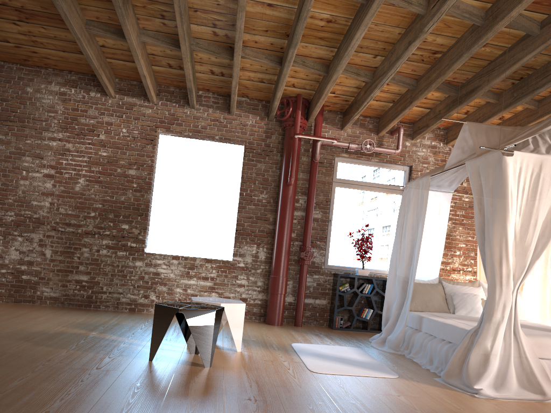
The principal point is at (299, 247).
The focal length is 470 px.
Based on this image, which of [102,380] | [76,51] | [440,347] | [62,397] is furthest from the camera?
[76,51]

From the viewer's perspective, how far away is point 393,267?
617 cm

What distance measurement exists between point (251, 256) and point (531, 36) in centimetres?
452

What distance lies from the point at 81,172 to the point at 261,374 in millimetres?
4576

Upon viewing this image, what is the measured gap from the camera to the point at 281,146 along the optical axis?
732 centimetres

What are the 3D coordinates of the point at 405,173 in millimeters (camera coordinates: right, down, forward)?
(1734, -1207, 7724)

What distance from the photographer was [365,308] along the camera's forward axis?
7.20 meters

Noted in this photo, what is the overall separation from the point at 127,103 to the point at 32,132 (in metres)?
1.37

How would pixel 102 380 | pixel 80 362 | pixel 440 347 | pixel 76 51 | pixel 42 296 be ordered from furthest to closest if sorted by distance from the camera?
pixel 42 296
pixel 76 51
pixel 440 347
pixel 80 362
pixel 102 380

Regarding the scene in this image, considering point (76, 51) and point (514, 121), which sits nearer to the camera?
point (76, 51)

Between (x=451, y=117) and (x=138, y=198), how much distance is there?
16.0ft

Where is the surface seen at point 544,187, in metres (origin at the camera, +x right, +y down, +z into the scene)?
(2.13, -0.52, 4.11)

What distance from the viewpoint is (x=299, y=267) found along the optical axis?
7142 millimetres

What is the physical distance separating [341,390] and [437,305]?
270 cm

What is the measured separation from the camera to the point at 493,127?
507 centimetres

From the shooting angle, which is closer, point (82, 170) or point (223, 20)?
point (223, 20)

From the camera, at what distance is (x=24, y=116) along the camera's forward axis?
6727 mm

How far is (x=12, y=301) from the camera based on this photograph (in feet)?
21.9

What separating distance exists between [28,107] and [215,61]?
2.87 meters

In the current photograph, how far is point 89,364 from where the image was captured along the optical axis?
373 centimetres

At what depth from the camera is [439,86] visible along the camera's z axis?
6.10 metres

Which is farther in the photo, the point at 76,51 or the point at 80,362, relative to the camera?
the point at 76,51

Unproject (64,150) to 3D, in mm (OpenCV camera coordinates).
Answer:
(-3374, -1388, 6807)
